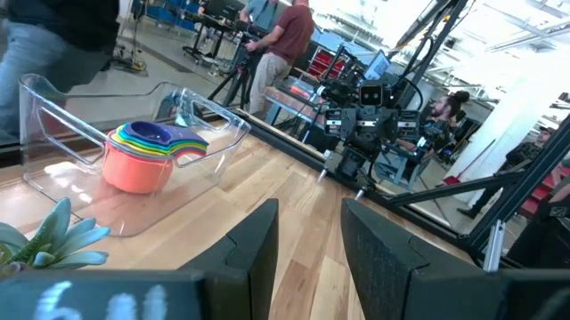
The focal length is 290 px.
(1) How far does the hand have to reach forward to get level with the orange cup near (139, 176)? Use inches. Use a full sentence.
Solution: Along where the gripper points, the separation between its tips and the orange cup near (139, 176) is 8.7 inches.
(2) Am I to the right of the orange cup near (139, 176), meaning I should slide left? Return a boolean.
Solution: True
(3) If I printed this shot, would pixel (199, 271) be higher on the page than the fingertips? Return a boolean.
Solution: False.
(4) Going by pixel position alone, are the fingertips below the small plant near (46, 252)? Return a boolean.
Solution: False.
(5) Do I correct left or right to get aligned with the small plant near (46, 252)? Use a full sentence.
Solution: To grasp the small plant near (46, 252), the jaws have to slide left.
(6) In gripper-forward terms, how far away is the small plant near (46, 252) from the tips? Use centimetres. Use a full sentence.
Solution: Moving straight along its axis, the tool tip reaches the level of the small plant near (46, 252) after 2.2 centimetres.
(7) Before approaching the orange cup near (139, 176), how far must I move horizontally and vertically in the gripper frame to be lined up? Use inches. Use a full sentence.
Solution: It's 7.4 inches to the left and 3.0 inches down in the gripper's frame.
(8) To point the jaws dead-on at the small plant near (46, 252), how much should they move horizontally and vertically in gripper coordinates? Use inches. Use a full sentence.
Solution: Move the gripper 5.1 inches to the left and 1.4 inches down.
